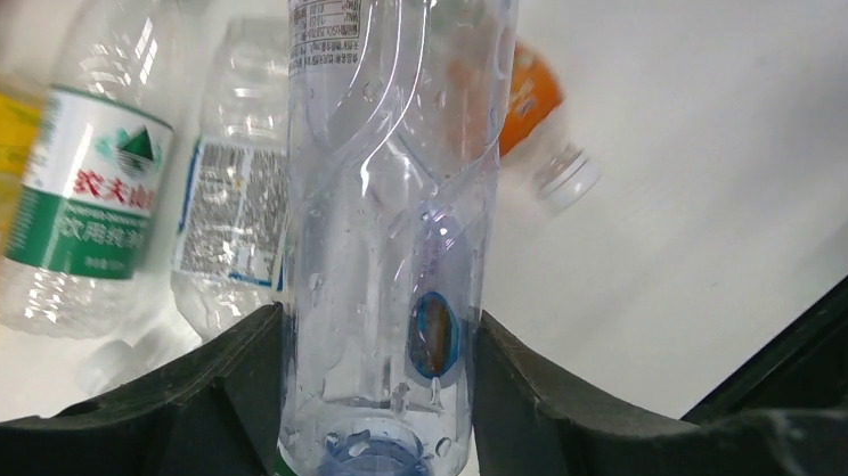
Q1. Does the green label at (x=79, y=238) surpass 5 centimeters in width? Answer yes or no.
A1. no

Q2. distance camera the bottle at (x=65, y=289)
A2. 25.1 centimeters

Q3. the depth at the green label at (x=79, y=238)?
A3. 24.9 centimeters

